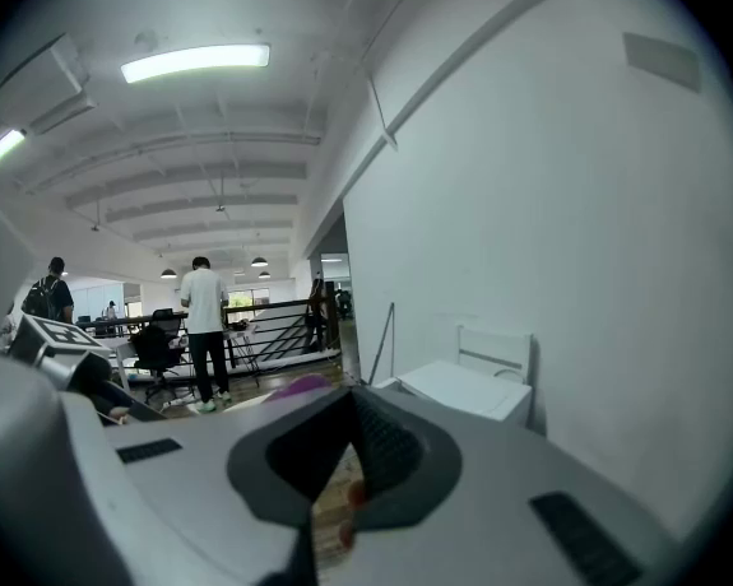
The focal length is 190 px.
sensor-to-railing at [268, 331] distance (metres): 2.56
the person at [208, 322] or the surface at [259, 136] farther away: surface at [259, 136]
estimated 3D distance, the person at [208, 322] to the railing at [268, 331] (metres): 1.06
depth at the surface at [395, 204] (metres): 1.16
